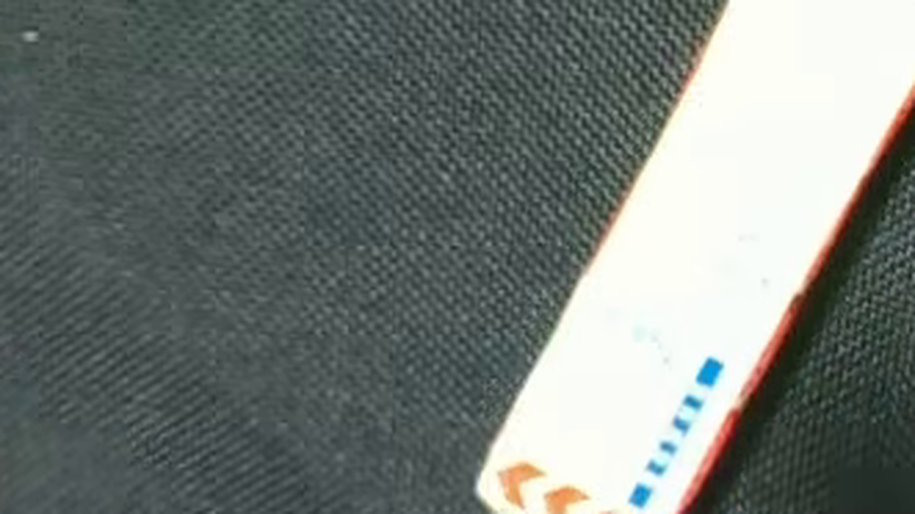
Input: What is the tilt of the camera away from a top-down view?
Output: About 20 degrees
